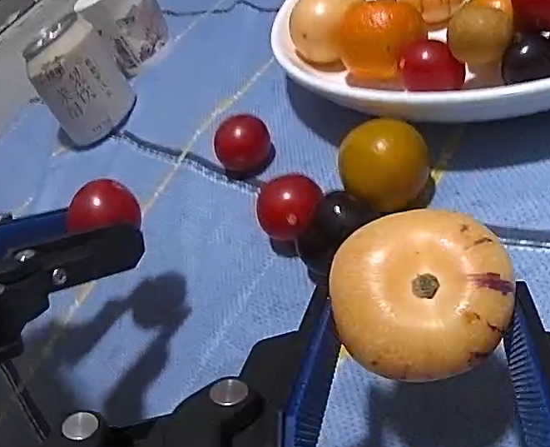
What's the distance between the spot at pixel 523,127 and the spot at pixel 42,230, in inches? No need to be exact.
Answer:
I'd say 8 inches.
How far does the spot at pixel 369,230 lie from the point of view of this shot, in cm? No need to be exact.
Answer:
11 centimeters from the camera.
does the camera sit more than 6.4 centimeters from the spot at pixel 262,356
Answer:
yes
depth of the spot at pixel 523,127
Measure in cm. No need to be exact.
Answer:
The spot at pixel 523,127 sits about 20 centimeters away.
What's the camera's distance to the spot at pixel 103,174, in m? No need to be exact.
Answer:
0.34 meters.
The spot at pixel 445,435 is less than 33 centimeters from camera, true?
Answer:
yes
